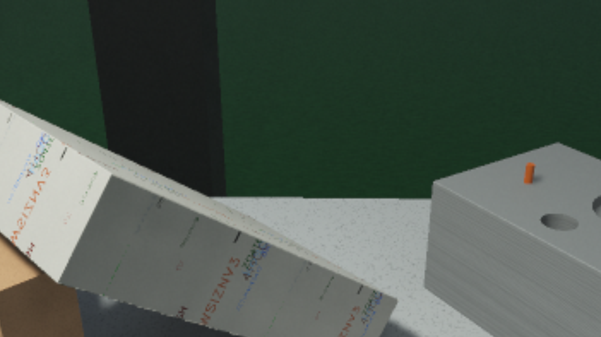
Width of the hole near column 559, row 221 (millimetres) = 19 mm
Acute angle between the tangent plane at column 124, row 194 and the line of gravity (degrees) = 0°
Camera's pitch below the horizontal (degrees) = 25°
